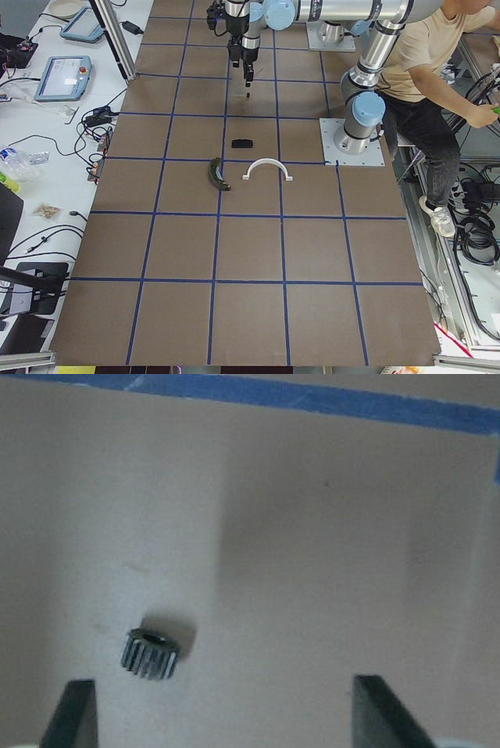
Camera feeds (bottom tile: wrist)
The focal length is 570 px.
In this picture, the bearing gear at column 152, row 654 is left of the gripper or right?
left
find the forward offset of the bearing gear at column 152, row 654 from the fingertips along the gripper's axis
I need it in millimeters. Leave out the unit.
61
